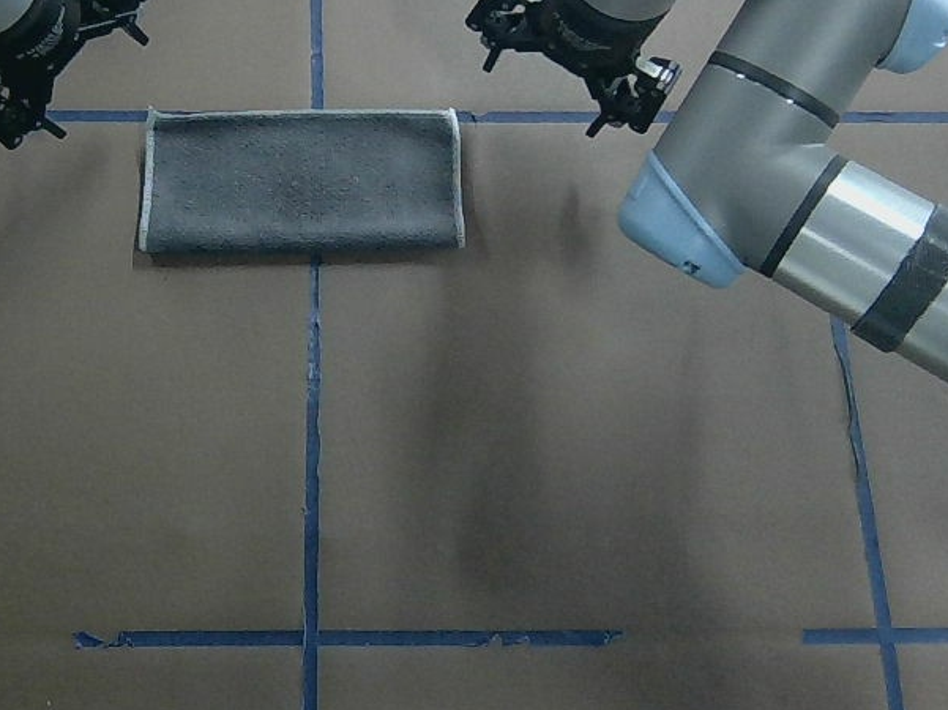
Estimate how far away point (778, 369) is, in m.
0.824
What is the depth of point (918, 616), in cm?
76.4
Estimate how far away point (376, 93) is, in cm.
90.5
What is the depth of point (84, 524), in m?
0.783
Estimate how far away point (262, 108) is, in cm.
88.9
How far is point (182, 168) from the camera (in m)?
0.870
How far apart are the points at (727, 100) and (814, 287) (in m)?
0.107
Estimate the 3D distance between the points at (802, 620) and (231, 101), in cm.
57.3
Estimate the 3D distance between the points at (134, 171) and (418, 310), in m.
0.252
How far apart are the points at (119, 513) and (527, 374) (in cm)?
31.4
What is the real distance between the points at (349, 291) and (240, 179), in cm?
12.4
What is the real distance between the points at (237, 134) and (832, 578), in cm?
54.6
